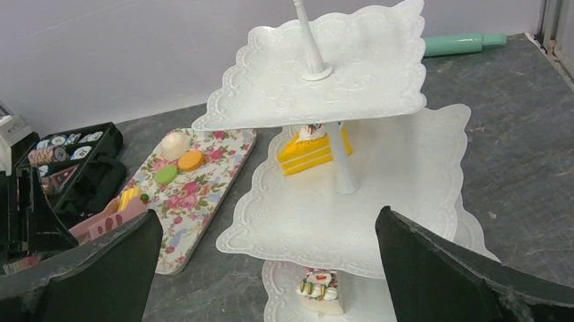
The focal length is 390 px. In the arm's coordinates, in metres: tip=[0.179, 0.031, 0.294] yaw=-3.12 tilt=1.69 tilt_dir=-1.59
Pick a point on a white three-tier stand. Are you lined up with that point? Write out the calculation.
White three-tier stand: pixel (360, 60)
Going straight down, the gripper lands: below the image
Offset right in the image ~ 0.057 m
Offset up in the image ~ 0.161 m
Image right, in the arm's axes = (cos(yaw), sin(yaw)) = (cos(-3.12), sin(-3.12)) = (-1.000, -0.022)
Image up, in the arm's axes = (-sin(yaw), cos(yaw)) = (0.022, -1.000)
Move = offset right * image right + offset up * image up = 0.057 * (-1.000, -0.022) + 0.161 * (0.022, -1.000) = (-0.053, -0.162) m
New position = tip + move = (0.179, 0.031) + (-0.053, -0.162) = (0.126, -0.131) m
Length of the move = sqrt((-0.053)**2 + (-0.162)**2) = 0.170 m
Lined up (within 0.02 m)? 0.170 >= 0.02, so no
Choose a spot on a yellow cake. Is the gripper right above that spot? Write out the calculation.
Yellow cake: pixel (309, 149)
Going straight down, the gripper lands: below the image
Offset right in the image ~ -0.006 m
Offset up in the image ~ 0.198 m
Image right, in the arm's axes = (cos(yaw), sin(yaw)) = (cos(-3.12), sin(-3.12)) = (-1.000, -0.022)
Image up, in the arm's axes = (-sin(yaw), cos(yaw)) = (0.022, -1.000)
Move = offset right * image right + offset up * image up = -0.006 * (-1.000, -0.022) + 0.198 * (0.022, -1.000) = (0.010, -0.198) m
New position = tip + move = (0.179, 0.031) + (0.010, -0.198) = (0.189, -0.167) m
Length of the move = sqrt(0.010**2 + (-0.198)**2) = 0.198 m
Lined up (within 0.02 m)? 0.198 >= 0.02, so no
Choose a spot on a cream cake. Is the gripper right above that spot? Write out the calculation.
Cream cake: pixel (317, 287)
Going straight down, the gripper lands: below the image
Offset right in the image ~ -0.034 m
Offset up in the image ~ 0.110 m
Image right, in the arm's axes = (cos(yaw), sin(yaw)) = (cos(-3.12), sin(-3.12)) = (-1.000, -0.022)
Image up, in the arm's axes = (-sin(yaw), cos(yaw)) = (0.022, -1.000)
Move = offset right * image right + offset up * image up = -0.034 * (-1.000, -0.022) + 0.110 * (0.022, -1.000) = (0.036, -0.109) m
New position = tip + move = (0.179, 0.031) + (0.036, -0.109) = (0.215, -0.078) m
Length of the move = sqrt(0.036**2 + (-0.109)**2) = 0.115 m
Lined up (within 0.02 m)? 0.115 >= 0.02, so no
